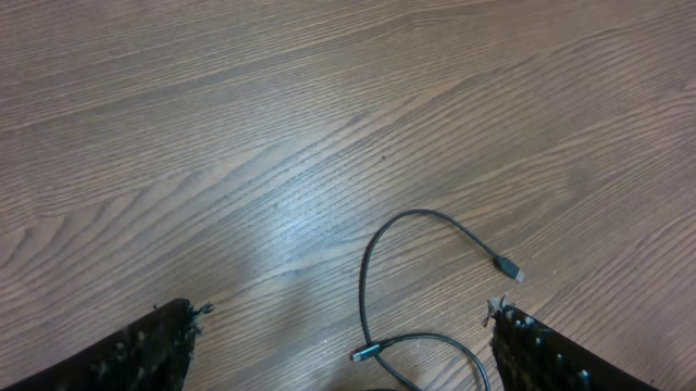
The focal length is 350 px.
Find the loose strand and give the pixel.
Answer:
[418,211]

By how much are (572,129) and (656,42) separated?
9.40 inches

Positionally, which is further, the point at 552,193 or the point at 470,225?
the point at 552,193

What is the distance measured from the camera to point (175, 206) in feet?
1.099

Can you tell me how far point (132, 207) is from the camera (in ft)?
1.069

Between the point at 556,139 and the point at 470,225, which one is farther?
the point at 556,139

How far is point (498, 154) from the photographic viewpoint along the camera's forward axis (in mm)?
434

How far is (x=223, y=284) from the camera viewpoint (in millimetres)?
333

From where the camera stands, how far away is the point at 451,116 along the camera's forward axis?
42.7cm

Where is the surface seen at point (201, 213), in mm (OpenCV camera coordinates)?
(-142, 17, 340)

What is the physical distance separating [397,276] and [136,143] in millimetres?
292

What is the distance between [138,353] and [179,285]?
0.927 feet

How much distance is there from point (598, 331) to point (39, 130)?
2.085 ft

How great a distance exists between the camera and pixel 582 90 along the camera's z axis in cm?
48.6

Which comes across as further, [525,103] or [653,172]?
[653,172]

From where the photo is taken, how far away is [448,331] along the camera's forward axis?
1.244 ft

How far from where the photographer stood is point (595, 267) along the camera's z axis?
44.0 centimetres

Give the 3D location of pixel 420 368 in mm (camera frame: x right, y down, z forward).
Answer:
(74, 179, 365)
